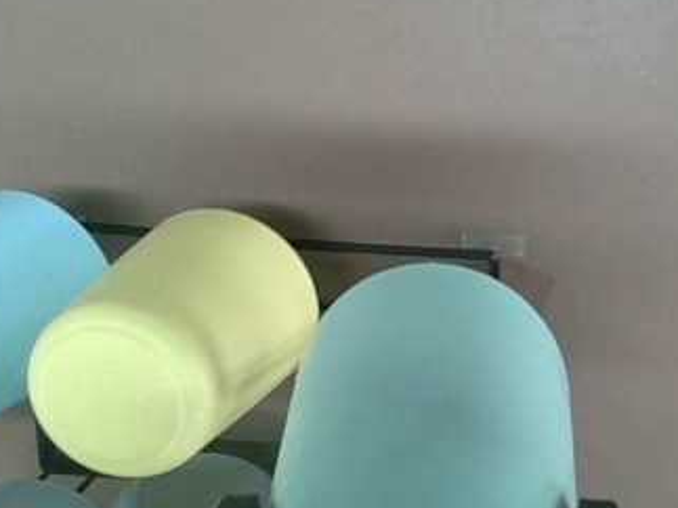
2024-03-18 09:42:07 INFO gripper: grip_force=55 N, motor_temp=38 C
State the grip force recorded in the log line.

55 N

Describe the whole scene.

Several plastic cups in blue, yellow and pale green hang or rest upside down on a black wire frame. Behind them is a plain brownish-grey surface, with a piece of clear tape or a clip near the frame's corner.

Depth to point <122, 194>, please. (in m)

around 0.412 meters

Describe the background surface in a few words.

a plain brownish-grey surface

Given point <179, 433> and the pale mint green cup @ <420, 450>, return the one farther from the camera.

point <179, 433>

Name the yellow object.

a plastic cup

